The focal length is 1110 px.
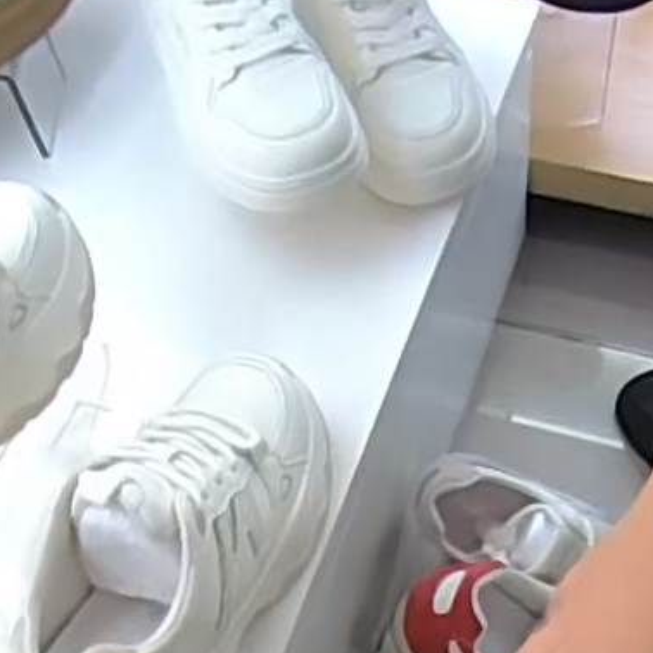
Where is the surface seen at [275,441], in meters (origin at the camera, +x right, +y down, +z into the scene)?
(-0.025, 0.058, 0.551)

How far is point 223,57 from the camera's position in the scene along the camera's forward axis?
0.648 metres

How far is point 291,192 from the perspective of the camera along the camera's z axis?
25.06 inches

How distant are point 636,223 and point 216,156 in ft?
1.572

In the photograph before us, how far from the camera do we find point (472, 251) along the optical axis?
0.971m

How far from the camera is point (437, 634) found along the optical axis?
64.2 cm

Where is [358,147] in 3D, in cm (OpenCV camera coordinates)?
(1.9, -10.3, 65.0)

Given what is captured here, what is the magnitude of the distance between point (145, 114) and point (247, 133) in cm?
26.6

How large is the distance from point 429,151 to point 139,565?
0.322 meters

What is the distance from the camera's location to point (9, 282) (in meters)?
0.491

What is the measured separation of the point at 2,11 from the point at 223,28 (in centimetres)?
15.1

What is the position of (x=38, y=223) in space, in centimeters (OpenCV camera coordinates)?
(-13.2, -4.7, 52.2)

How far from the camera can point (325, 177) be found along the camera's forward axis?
0.633m

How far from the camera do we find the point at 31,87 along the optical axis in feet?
2.472

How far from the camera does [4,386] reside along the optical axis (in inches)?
19.63

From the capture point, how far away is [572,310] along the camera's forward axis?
994 millimetres

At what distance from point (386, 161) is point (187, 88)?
12.5 centimetres
